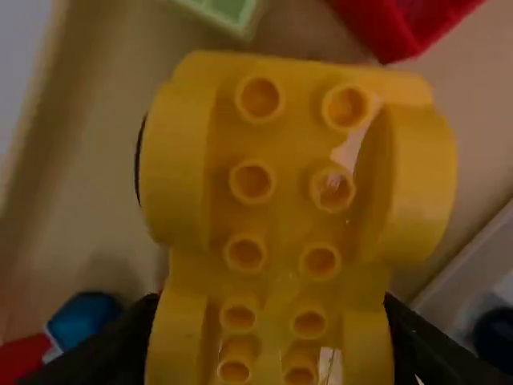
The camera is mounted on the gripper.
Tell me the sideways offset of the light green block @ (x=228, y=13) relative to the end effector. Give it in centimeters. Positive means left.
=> 0.7
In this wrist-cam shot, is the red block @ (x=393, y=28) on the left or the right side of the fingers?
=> right
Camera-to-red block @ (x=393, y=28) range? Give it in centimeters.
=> 5.7
